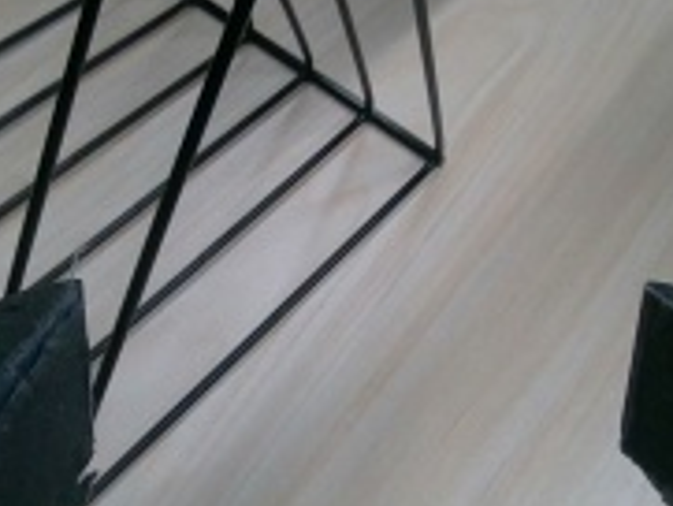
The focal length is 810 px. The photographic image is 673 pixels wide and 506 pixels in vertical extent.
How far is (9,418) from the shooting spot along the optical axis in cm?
7.2

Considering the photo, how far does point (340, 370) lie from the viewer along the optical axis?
26.0cm

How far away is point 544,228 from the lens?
0.30m

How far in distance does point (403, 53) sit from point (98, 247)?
15.5 cm

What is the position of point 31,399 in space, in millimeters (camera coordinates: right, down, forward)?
(-30, 14, 77)

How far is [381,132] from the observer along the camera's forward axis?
0.32m

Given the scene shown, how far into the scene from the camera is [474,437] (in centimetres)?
25.4

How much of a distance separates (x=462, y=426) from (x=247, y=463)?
69 millimetres

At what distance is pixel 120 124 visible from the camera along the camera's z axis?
300mm

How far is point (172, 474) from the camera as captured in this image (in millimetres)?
233

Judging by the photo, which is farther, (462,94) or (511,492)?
(462,94)

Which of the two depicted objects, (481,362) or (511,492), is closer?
(511,492)

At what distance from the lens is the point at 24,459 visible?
76 millimetres

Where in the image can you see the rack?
(61, 113)

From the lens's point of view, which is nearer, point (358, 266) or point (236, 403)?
point (236, 403)

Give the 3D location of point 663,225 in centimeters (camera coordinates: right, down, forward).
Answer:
(12.3, -1.0, 31.3)

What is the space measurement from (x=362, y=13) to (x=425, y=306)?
0.480 ft

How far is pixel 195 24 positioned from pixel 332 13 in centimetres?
6.0
